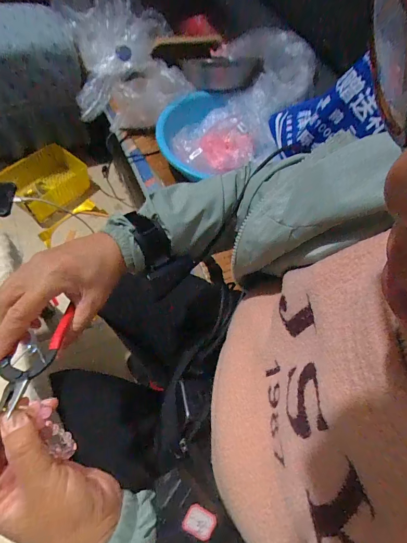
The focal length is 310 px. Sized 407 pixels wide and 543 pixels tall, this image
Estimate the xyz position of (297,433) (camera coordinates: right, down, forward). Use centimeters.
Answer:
(6.5, 11.2, 21.4)

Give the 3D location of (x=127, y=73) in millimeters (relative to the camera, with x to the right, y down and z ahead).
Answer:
(-258, -673, 1047)

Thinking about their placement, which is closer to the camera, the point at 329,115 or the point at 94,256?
the point at 94,256

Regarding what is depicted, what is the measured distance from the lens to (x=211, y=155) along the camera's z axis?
80.3 centimetres

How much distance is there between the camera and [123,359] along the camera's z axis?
0.856m

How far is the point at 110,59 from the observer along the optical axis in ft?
3.187

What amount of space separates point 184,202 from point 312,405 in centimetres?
27.0

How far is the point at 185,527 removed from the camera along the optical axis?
244 mm

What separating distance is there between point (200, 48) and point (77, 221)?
0.736 metres

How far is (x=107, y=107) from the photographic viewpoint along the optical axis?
1.010m

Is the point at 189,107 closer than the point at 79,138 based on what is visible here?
Yes

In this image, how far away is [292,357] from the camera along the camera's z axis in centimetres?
24.1

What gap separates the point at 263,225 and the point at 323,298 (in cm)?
8.7

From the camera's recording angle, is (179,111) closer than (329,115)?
No

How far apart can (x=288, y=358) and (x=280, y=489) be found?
0.090 m

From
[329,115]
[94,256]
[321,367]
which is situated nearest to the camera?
[321,367]

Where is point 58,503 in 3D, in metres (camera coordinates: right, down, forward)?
(-0.099, 0.158, 0.209)

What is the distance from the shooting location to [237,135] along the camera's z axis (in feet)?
2.764

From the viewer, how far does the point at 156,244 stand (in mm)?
364

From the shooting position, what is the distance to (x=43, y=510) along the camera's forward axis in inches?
8.16

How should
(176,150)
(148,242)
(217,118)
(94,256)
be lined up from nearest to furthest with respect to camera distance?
1. (94,256)
2. (148,242)
3. (176,150)
4. (217,118)

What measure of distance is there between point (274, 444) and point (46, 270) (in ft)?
0.800

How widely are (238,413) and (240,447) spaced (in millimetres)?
27
